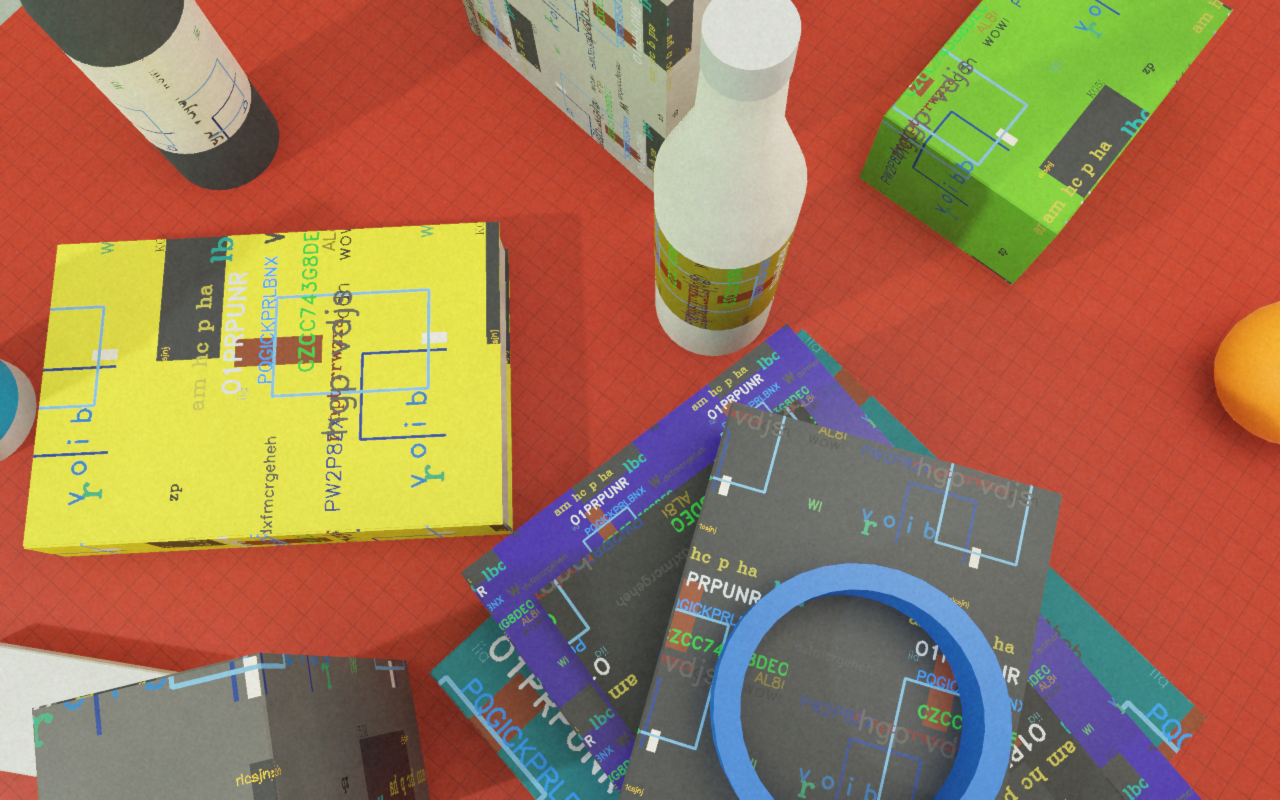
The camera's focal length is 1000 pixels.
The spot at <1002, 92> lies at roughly 481 mm from the camera.
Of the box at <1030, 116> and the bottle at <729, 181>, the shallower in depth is the bottle.
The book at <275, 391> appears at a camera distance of 480 mm.
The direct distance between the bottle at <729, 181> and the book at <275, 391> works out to 252 mm.
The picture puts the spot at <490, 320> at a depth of 487 mm.
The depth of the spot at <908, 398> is 508 mm.
